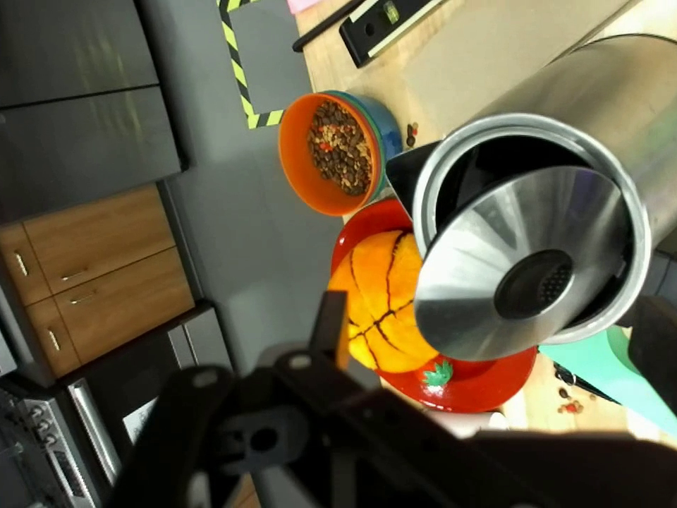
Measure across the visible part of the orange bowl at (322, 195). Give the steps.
Physical span ≈ 12.2 cm
Opposite edges: (301, 97), (357, 209)
Span in pixels = √((357 - 301)² + (209 - 97)²) = 125 px
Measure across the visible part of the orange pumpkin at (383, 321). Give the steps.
Physical span ≈ 13.8 cm
Opposite edges: (368, 237), (392, 372)
Span in pixels = √((392 - 368)² + (372 - 237)²) = 137 px
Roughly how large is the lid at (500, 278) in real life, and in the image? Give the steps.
Physical span ≈ 10.1 cm
Opposite edges: (426, 338), (616, 186)
Span in pixels = √((616 - 426)² + (338 - 186)²) = 243 px
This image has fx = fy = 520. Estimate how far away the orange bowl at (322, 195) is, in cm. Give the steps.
Distance = focal length × physical span / span in pixels = 520 × 12.2 / 125 = 50.8 cm
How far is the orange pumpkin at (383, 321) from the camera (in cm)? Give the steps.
Distance = focal length × physical span / span in pixels = 520 × 13.8 / 137 = 52.4 cm
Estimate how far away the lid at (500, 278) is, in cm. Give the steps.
Distance = focal length × physical span / span in pixels = 520 × 10.1 / 243 = 21.6 cm
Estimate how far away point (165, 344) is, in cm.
251.0
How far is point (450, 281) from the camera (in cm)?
20.8
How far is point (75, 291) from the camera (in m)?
2.16
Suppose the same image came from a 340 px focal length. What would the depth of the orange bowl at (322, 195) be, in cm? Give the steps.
Distance = focal length × physical span / span in pixels = 340 × 12.2 / 125 = 33.2 cm
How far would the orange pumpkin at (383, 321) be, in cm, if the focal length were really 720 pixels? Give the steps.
Distance = focal length × physical span / span in pixels = 720 × 13.8 / 137 = 72.5 cm
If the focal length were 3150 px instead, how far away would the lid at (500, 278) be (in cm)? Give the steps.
Distance = focal length × physical span / span in pixels = 3150 × 10.1 / 243 = 130.9 cm
